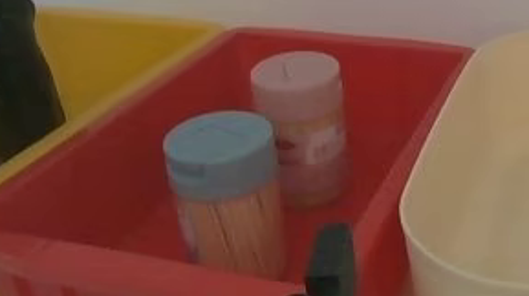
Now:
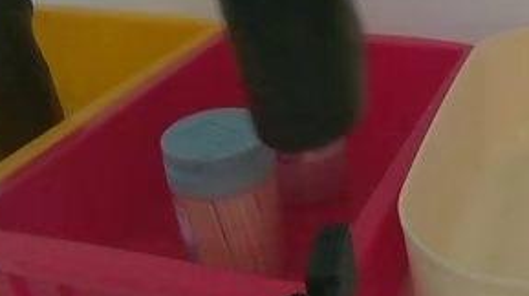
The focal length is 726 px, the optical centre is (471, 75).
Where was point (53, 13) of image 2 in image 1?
[56, 15]
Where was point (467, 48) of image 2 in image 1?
[468, 51]
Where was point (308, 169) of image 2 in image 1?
[309, 171]
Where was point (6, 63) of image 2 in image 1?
[9, 65]
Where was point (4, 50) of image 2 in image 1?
[7, 52]
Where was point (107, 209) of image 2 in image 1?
[109, 211]
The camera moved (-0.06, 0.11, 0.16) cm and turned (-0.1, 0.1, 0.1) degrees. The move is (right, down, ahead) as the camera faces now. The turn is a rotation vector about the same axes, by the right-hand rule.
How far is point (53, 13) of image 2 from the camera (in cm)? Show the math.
Same point in image 1: (56, 15)
Lens distortion: small
Corrected for the turn = (56, 15) rotated by (0.1, -0.1, -0.1) degrees = (54, 14)
Disparity in x = 54 − 53 = 1 px, too small to triangulate
Depth ≈ 52.3 cm
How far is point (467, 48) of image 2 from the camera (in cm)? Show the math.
Same point in image 1: (468, 51)
Lens distortion: small
Corrected for the turn = (468, 51) rotated by (0.1, -0.1, -0.1) degrees = (467, 50)
Disparity in y = 50 − 48 = 2 px, too small to triangulate
Depth ≈ 45.9 cm
